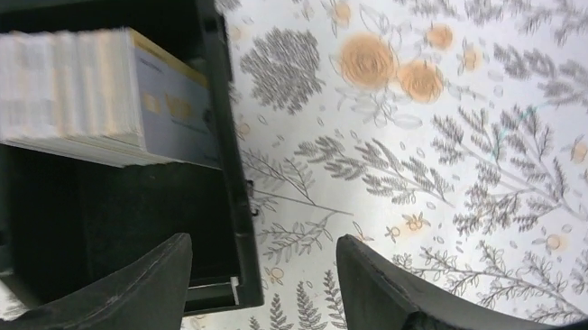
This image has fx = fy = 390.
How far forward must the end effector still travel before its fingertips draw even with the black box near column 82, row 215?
Approx. 0.071 m.
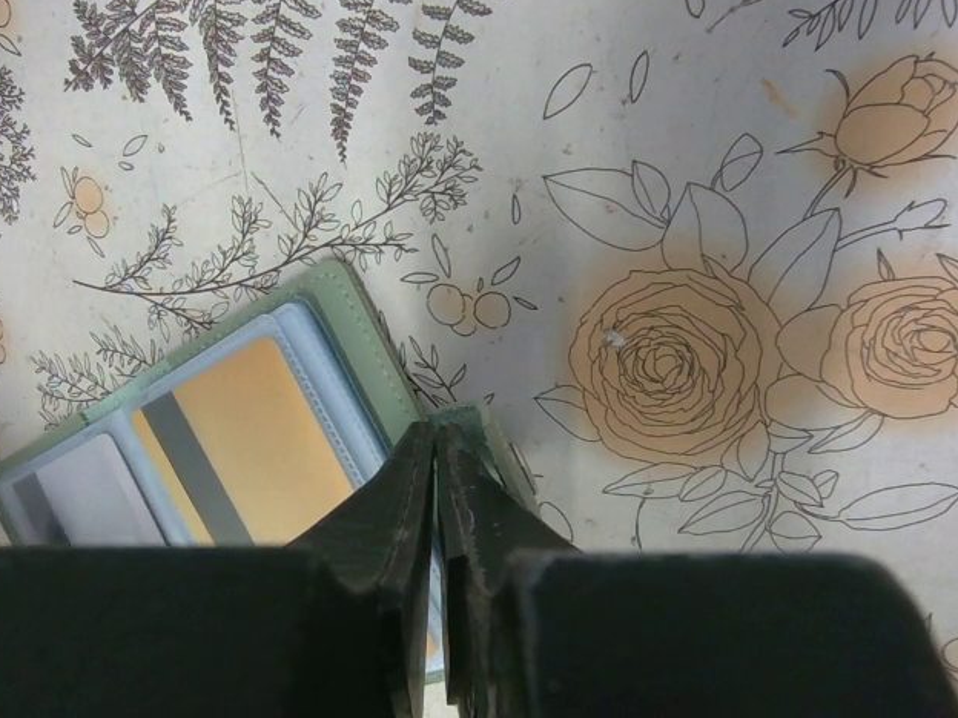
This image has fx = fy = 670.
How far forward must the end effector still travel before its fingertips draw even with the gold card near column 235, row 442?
Approx. 0.006 m.
